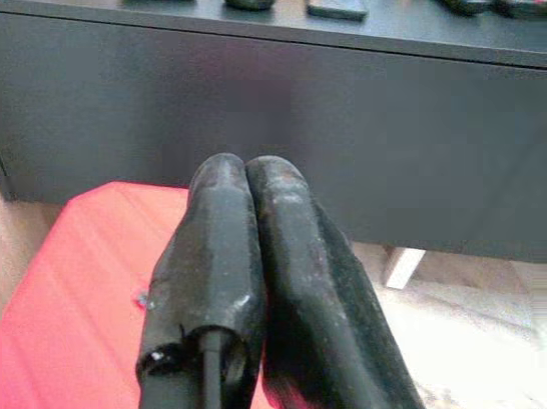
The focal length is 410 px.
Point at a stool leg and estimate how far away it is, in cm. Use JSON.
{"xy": [405, 259], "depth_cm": 84.8}
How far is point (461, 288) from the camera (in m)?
0.93
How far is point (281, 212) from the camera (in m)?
0.07
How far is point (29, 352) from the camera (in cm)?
27.3
